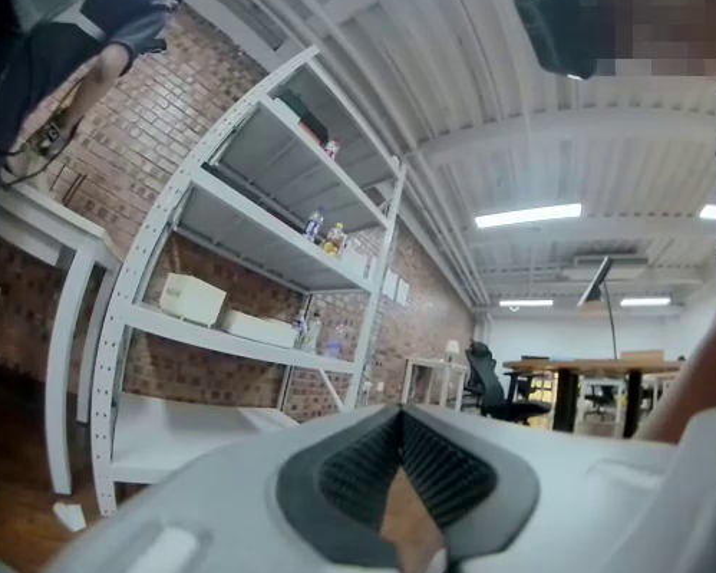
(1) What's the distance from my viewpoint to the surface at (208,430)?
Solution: About 71.6 centimeters.
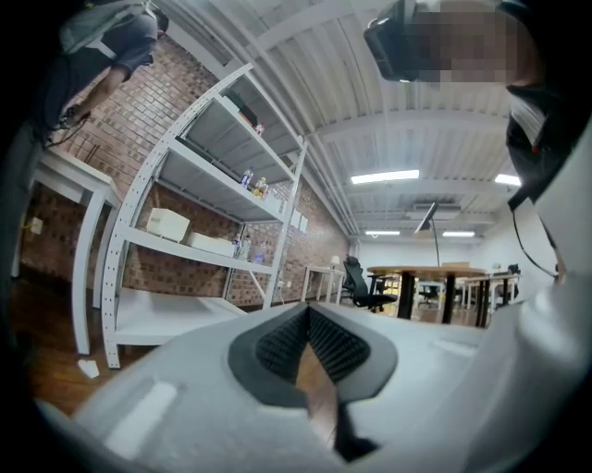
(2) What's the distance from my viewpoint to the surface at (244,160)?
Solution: About 108.3 centimeters.
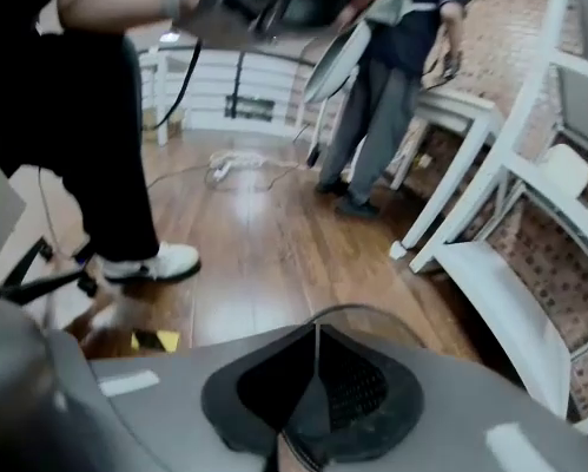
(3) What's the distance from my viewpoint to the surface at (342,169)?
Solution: About 98.6 centimeters.
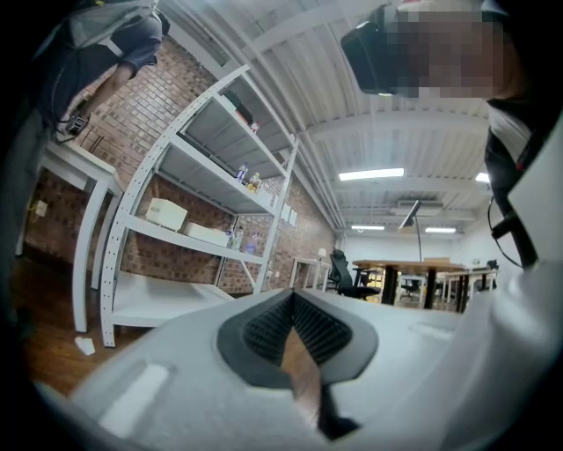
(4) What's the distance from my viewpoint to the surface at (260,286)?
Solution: About 102.3 centimeters.
